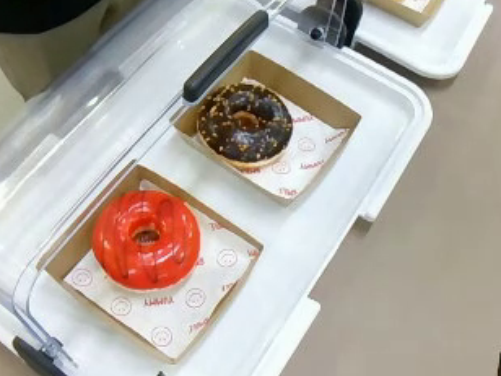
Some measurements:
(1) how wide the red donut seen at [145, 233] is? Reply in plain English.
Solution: The red donut seen at [145, 233] has a width of 9.0 cm.
